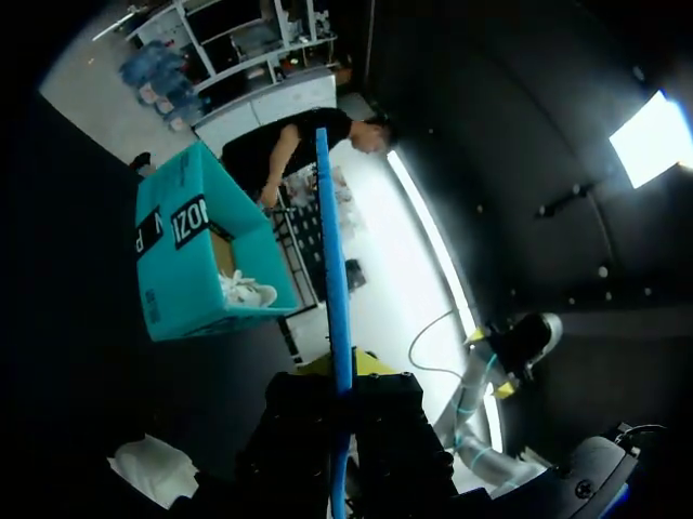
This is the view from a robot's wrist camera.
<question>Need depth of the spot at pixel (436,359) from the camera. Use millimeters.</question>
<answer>Around 3050 mm.</answer>
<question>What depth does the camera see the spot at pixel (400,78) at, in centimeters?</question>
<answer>Around 248.7 cm.</answer>
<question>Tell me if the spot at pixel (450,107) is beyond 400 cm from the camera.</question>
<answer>no</answer>
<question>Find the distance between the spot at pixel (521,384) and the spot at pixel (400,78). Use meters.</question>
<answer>My estimate is 3.758 m.</answer>
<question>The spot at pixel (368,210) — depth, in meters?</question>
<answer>Roughly 3.446 m.</answer>
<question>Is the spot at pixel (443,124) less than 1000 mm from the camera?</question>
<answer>no</answer>
